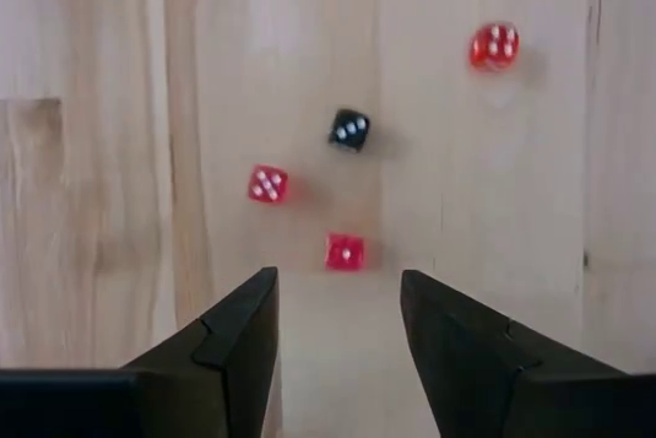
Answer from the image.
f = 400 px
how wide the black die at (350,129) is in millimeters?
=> 15 mm
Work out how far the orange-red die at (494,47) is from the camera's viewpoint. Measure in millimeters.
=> 161 mm
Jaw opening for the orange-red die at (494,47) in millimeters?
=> 19 mm
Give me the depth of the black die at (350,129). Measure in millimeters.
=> 158 mm
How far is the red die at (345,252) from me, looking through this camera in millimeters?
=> 168 mm
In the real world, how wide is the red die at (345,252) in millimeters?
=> 16 mm
